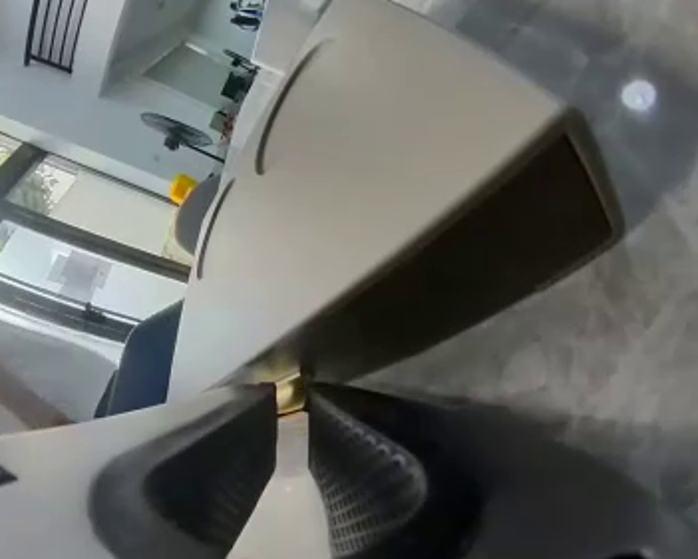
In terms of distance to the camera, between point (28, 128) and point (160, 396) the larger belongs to point (28, 128).
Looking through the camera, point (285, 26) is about 35 centimetres away.
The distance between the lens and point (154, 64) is 390 centimetres.
